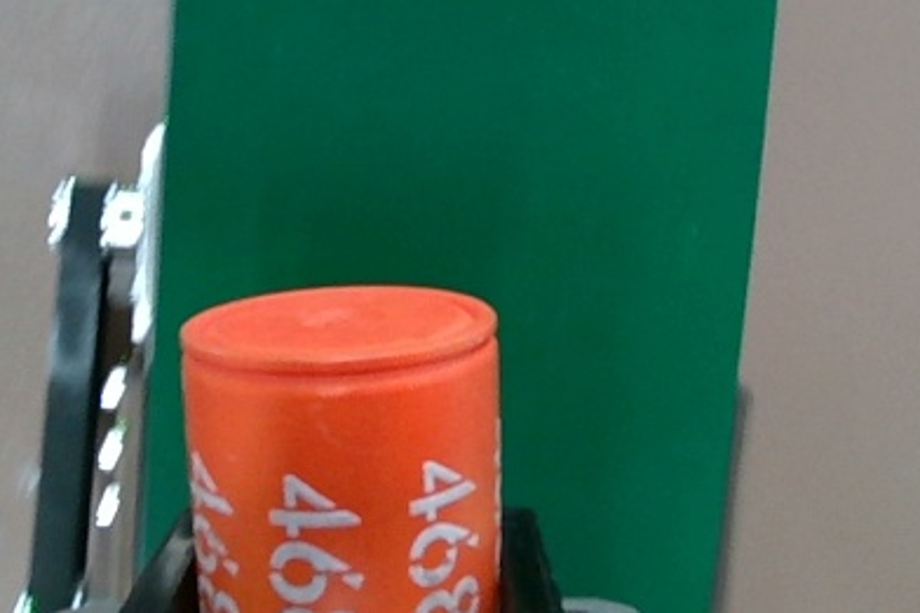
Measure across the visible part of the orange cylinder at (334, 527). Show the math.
Physical size: about 4.3 cm
Edge pixels: (193, 533), (500, 522)
Size in the image = sqrt((500 - 193)^2 + (533 - 522)^2) = 307 px
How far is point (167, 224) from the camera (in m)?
0.20
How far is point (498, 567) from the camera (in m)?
0.13
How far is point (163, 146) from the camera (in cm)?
20.3
